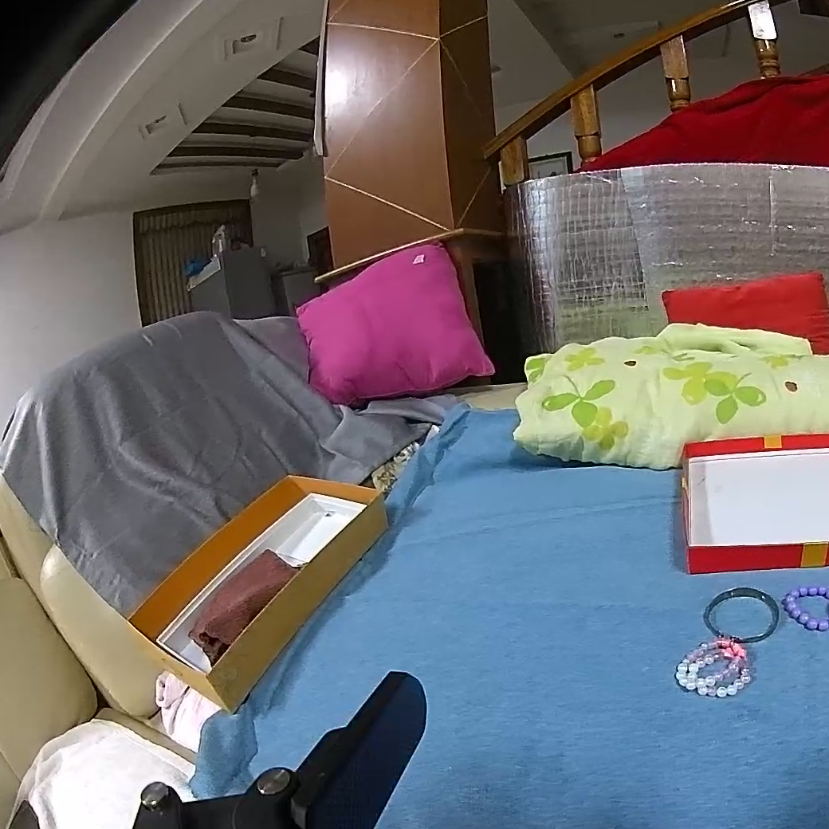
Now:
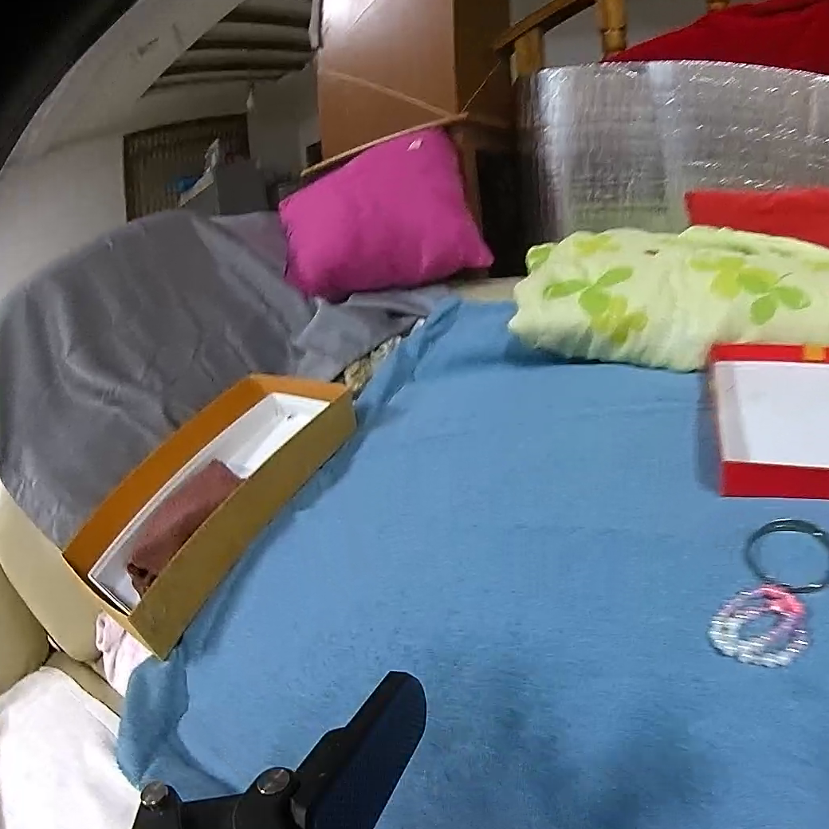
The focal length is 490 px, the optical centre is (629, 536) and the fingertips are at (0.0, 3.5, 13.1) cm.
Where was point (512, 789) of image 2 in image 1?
[532, 795]
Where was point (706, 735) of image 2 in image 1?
[675, 750]
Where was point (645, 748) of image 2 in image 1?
[630, 762]
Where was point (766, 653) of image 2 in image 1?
[719, 687]
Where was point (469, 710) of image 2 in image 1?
[499, 739]
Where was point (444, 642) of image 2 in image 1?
[477, 692]
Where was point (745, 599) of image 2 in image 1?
[704, 649]
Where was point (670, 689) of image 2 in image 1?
[647, 718]
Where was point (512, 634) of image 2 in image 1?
[528, 685]
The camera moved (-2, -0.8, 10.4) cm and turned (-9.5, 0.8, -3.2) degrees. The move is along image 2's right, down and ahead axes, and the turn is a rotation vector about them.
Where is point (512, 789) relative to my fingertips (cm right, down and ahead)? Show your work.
Match in image 1: (532, 795)
Lens distortion: noticeable, but triangulation still works here
With the camera's turn undone = (532, 795) rotated by (9.5, -0.8, 3.2) degrees = (520, 694)
Shift in y = 694 - 789 = -95 px
Pixels from centre = 694 - 536 = 158 px
Depth = (focal length * move down - pixels from centre * move ahead) / shift = (490 * (-0.8) - 158 * 10.4) / (-95) = (-392 - 1643.2) / (-95) = -2035.2 / (-95) = 21.4 cm
Right of the camera: about -5.8 cm
Down from the camera: about 12.5 cm
Offset = (right, down, depth) - fingertips = (-5.8, 12.5, 21.4) - (0.0, 3.5, 13.1) = (-5.8, 9.0, 8.3) cm
Between the fingers? no
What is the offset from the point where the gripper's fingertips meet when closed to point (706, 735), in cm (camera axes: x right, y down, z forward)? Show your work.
Match in image 1: (675, 750)
Lens distortion: small
With the camera's turn undone = (675, 750) rotated by (9.5, -0.8, 3.2) degrees = (657, 661)
Shift in y = 661 - 735 = -74 px
Pixels from centre = 661 - 536 = 125 px
Depth = (focal length * move down - pixels from centre * move ahead) / shift = (490 * (-0.8) - 125 * 10.4) / (-74) = (-392 - 1300) / (-74) = -1692 / (-74) = 22.9 cm
Right of the camera: about 3.9 cm
Down from the camera: about 9.9 cm
Offset = (right, down, depth) - fingertips = (3.9, 9.9, 22.9) - (0.0, 3.5, 13.1) = (3.9, 6.4, 9.8) cm
Between the fingers? no
